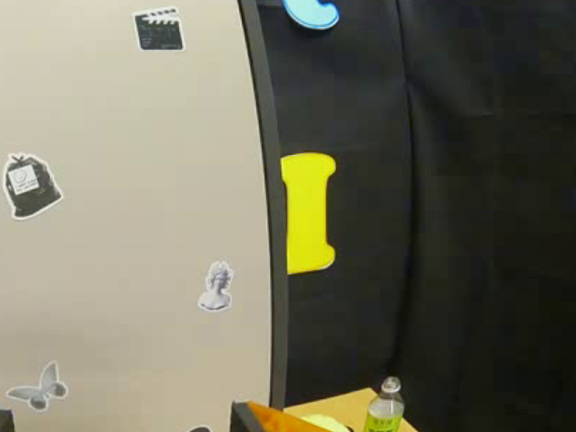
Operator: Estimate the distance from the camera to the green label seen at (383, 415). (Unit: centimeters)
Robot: around 67.9 centimetres
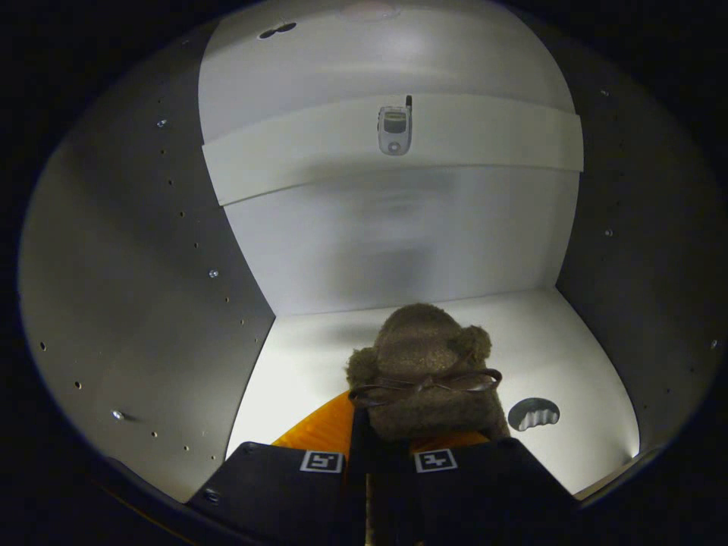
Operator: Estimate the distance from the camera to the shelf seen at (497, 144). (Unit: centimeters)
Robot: around 15.5 centimetres
